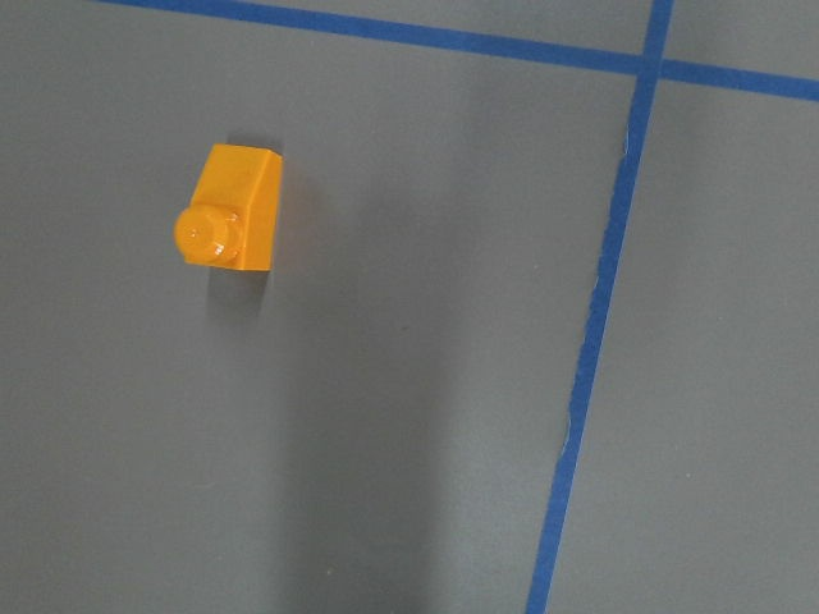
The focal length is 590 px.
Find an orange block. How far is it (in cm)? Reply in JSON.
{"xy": [225, 229], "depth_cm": 27.8}
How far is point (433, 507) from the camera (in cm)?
32.4
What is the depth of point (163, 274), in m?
0.334
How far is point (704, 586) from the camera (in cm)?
31.0
